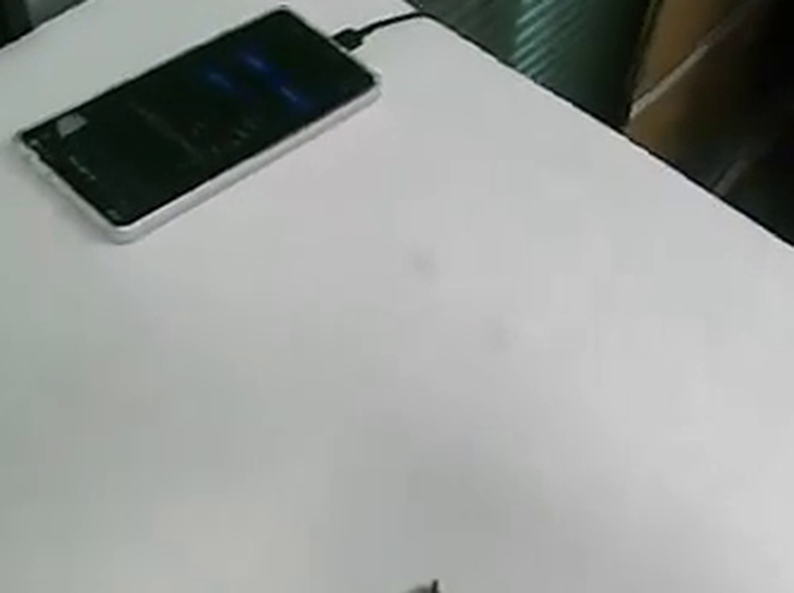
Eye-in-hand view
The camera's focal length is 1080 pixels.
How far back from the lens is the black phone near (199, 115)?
About 45.1 centimeters from the camera.
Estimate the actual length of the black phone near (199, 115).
Maybe 13.4 centimeters.
